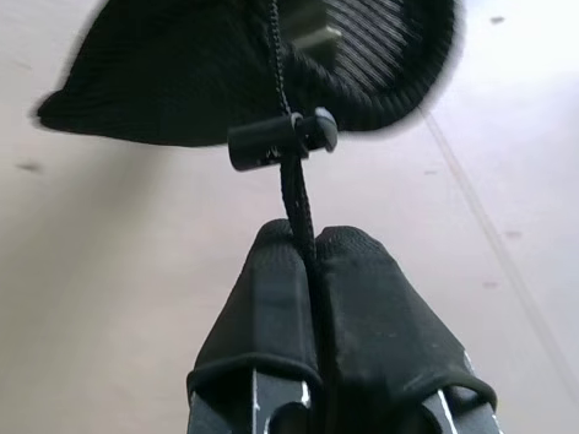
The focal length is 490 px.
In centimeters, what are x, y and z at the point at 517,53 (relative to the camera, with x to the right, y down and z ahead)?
(15.1, -10.9, 32.9)

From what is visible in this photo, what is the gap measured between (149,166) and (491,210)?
0.19 metres

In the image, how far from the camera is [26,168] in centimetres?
20.3

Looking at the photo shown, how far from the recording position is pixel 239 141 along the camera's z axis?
0.09 m

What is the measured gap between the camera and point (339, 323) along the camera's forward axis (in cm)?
6.5

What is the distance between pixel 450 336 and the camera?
6.5 centimetres

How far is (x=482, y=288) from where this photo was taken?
0.27m

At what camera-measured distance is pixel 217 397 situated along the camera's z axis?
2.36 inches

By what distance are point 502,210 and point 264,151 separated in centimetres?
23.7

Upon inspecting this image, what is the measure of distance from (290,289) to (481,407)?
28mm

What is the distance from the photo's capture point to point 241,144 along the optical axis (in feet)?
0.29

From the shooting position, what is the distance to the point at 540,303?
0.908ft

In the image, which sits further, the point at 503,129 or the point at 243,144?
the point at 503,129

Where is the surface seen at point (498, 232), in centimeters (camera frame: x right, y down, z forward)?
(11.9, 0.9, 28.2)

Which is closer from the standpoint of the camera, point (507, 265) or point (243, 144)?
point (243, 144)

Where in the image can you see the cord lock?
(286, 137)
